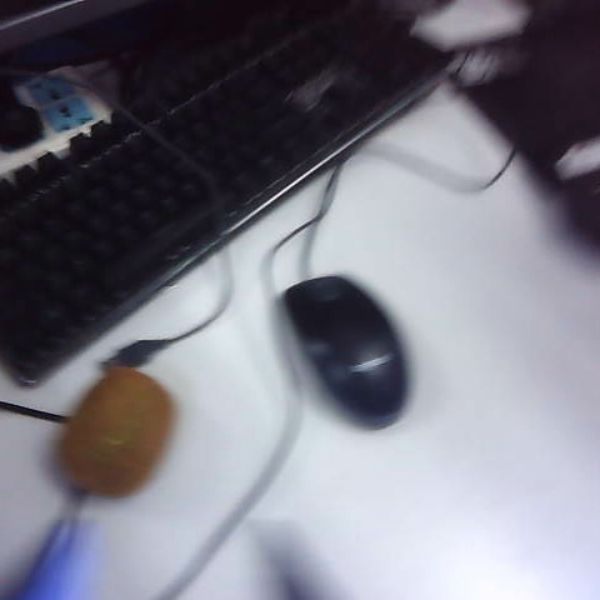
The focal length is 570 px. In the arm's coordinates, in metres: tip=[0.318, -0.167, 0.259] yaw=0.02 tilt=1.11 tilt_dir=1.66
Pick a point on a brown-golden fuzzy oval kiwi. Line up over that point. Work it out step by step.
Brown-golden fuzzy oval kiwi: pixel (116, 431)
Spot straight below the gripper: below the picture
Error right in the picture ≈ -0.072 m
Error up in the picture ≈ 0.088 m
Picture right, in the arm's axes = (cos(yaw), sin(yaw)) = (cos(0.02), sin(0.02)) = (1.000, 0.020)
Picture up, in the arm's axes = (-sin(yaw), cos(yaw)) = (-0.020, 1.000)
Move = error right × picture right + error up × picture up = -0.072 × (1.000, 0.020) + 0.088 × (-0.020, 1.000) = (-0.074, 0.087) m
New position = tip + move = (0.318, -0.167) + (-0.074, 0.087) = (0.244, -0.080) m
Distance to move = √((-0.074)² + 0.087²) = 0.114 m
Already lined up (within 0.02 m)? 0.114 ≥ 0.02, so no
